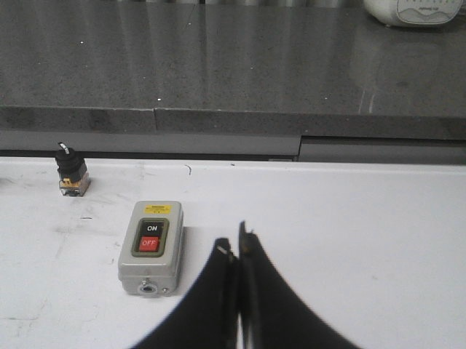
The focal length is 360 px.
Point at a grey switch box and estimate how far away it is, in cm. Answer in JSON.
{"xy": [151, 249], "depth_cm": 36.8}
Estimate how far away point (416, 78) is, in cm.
63.0
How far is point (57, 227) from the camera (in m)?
0.46
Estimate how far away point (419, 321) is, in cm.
37.2
